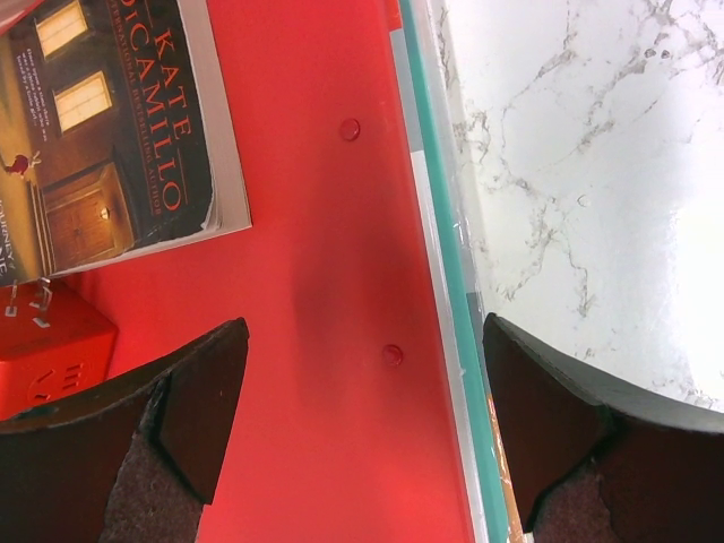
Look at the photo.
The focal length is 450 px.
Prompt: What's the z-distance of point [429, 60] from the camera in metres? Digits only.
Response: 0.158

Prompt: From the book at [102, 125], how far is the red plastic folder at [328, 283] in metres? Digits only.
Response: 0.132

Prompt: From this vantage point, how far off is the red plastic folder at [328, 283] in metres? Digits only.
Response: 0.180

